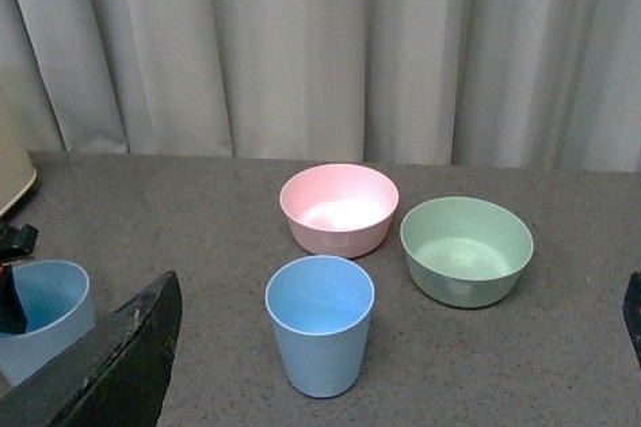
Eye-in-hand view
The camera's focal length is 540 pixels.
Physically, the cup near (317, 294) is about 103 mm in length.
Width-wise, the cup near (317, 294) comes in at 65 mm.
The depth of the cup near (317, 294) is 426 mm.
